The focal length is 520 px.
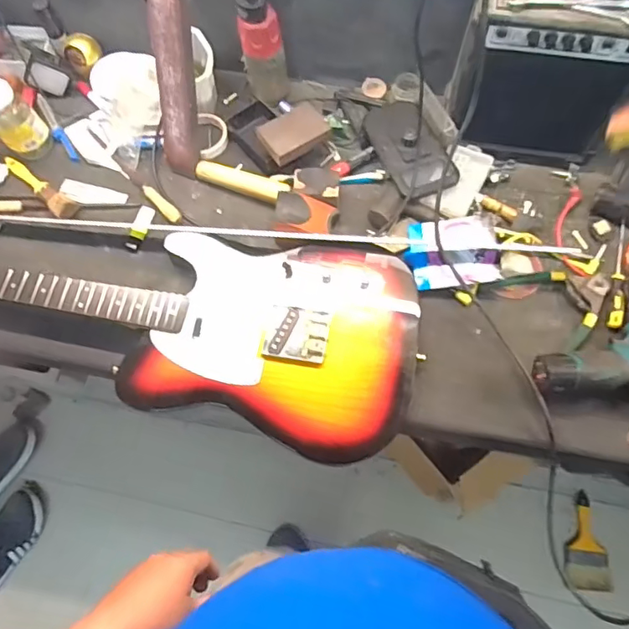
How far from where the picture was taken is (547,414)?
70.6 centimetres

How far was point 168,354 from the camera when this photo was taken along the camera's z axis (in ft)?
2.374

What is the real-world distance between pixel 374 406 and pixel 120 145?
2.086ft

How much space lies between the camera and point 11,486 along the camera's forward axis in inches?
55.93

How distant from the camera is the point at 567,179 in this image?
82.6cm

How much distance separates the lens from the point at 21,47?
3.166ft

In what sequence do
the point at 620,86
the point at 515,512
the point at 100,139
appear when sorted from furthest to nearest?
the point at 515,512 > the point at 100,139 > the point at 620,86

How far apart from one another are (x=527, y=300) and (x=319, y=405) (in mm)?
353

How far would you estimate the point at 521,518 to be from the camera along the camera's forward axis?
1.377 metres

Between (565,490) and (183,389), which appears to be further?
(565,490)

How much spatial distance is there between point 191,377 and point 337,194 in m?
0.356

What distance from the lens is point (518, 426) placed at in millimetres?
723

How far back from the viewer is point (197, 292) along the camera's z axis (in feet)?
2.485

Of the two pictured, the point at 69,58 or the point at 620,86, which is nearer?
the point at 620,86

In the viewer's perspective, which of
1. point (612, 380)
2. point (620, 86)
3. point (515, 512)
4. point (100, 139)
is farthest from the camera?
point (515, 512)

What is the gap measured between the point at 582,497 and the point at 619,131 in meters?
1.248

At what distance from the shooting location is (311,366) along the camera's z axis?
0.718m

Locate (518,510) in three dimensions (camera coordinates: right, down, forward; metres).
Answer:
(0.524, 0.503, 1.380)

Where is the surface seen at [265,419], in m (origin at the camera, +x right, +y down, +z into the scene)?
(-0.065, 0.140, 0.704)

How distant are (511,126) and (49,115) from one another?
2.651ft

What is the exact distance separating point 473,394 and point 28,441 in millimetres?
1257

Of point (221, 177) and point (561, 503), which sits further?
point (561, 503)

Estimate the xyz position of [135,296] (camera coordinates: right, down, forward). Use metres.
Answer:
(-0.259, -0.025, 0.748)
